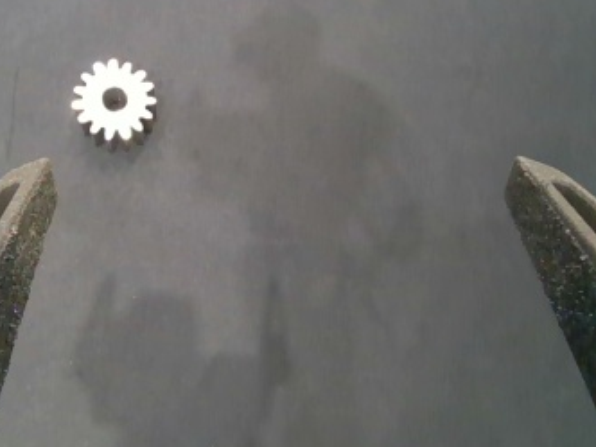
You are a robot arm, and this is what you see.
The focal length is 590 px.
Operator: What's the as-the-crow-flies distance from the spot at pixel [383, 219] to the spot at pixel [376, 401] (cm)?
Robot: approximately 12.0 centimetres
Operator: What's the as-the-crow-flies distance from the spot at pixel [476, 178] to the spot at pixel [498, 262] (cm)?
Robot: approximately 6.0 centimetres
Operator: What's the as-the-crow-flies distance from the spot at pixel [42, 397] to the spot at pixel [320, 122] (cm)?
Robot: approximately 25.2 centimetres
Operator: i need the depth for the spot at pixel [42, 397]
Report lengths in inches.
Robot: approximately 13.5 inches
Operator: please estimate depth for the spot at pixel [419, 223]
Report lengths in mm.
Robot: approximately 412 millimetres
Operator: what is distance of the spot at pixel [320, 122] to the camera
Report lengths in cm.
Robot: approximately 40.2 centimetres
